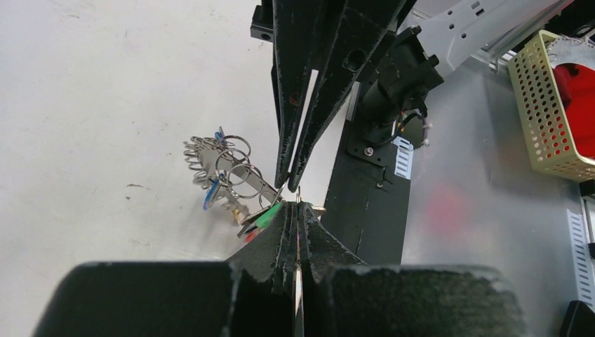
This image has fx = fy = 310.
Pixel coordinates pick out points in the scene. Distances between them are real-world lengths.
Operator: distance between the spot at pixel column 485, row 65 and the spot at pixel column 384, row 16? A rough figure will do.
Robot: about 68 centimeters
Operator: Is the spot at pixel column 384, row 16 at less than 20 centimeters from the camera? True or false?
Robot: true
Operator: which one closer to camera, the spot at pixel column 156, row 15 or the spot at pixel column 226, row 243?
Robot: the spot at pixel column 226, row 243
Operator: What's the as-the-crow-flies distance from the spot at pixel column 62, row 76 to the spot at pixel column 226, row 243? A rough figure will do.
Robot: about 29 centimeters
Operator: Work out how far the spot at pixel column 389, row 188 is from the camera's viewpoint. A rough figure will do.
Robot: about 47 centimeters
